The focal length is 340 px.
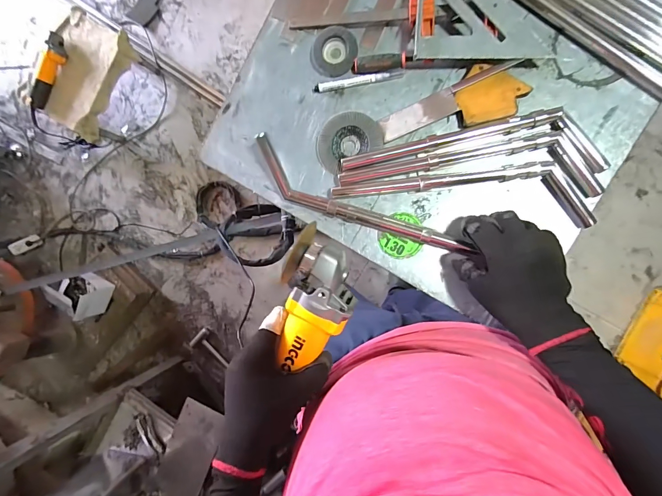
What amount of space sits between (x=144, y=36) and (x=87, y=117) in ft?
1.58

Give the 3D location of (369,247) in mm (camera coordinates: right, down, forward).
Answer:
(58, -1, 520)

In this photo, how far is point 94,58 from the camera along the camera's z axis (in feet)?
4.23

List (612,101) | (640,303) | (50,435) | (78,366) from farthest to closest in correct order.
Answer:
1. (78,366)
2. (640,303)
3. (50,435)
4. (612,101)

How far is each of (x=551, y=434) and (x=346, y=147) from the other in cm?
41.6

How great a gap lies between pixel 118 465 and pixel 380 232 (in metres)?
1.24

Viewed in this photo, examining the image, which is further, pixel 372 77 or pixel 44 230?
pixel 44 230

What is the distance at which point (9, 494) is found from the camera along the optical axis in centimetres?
142.2

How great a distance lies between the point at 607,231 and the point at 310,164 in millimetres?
1318

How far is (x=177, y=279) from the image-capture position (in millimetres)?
1531

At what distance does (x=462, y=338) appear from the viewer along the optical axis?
0.43 metres

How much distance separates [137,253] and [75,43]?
2.729 ft

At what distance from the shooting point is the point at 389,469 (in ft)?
0.83

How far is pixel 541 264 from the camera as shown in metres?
0.39

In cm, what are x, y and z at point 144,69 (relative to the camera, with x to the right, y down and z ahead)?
(-81.9, -78.4, 150.7)

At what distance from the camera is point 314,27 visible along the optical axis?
20.52 inches

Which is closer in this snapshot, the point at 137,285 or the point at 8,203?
the point at 137,285

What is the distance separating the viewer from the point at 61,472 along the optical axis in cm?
158.3

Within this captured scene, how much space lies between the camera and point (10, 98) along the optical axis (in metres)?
1.66

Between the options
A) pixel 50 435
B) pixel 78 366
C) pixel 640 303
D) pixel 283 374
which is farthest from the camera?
pixel 78 366

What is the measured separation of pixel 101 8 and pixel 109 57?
519 mm

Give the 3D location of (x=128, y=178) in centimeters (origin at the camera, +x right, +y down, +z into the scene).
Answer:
(-91.6, -31.7, 155.7)
